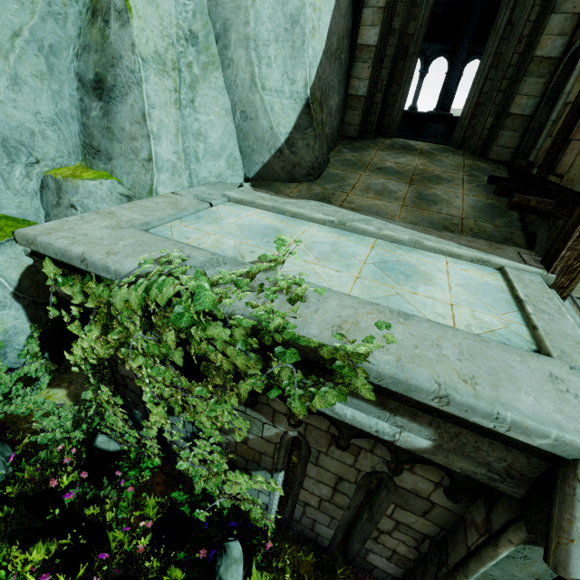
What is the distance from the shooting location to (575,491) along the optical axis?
5.34ft

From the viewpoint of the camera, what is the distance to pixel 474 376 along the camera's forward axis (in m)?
1.97

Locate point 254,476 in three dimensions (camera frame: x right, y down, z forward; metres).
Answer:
(-0.46, 2.40, 3.74)

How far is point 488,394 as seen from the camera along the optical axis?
1.85 metres

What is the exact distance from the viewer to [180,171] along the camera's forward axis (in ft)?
16.4

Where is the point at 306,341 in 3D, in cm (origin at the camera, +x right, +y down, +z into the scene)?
(12, 35, 200)

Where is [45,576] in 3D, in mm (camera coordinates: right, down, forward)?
(-2735, 3213, 3248)

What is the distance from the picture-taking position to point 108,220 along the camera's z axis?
11.4 ft

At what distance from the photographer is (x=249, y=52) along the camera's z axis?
188 inches

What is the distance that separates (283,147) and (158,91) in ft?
7.10

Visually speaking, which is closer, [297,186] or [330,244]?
[330,244]

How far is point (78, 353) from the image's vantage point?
3.61 meters

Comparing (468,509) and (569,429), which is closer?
(569,429)

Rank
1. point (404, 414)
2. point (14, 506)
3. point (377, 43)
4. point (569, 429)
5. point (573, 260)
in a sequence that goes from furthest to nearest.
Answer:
point (377, 43) > point (14, 506) > point (573, 260) > point (404, 414) > point (569, 429)

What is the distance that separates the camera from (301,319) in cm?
228

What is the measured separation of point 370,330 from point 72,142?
235 inches

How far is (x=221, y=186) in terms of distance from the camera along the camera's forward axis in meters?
5.53

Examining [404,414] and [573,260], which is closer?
[404,414]

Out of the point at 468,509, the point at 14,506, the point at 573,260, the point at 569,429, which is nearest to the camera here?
the point at 569,429

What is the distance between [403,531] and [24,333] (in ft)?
22.8

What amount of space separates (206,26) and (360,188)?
3664 mm

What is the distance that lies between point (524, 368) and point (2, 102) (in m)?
7.33

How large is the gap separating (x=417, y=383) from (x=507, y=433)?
59 cm
